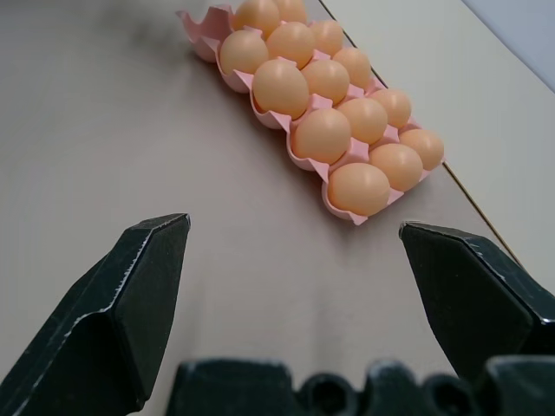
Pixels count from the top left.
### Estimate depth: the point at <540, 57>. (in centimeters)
54.7 cm

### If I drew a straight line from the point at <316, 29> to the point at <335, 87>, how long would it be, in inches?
3.2 in

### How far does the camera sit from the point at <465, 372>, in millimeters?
73 mm

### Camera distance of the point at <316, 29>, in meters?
0.316 m

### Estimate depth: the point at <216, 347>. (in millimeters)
178 mm

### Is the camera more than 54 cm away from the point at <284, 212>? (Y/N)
N

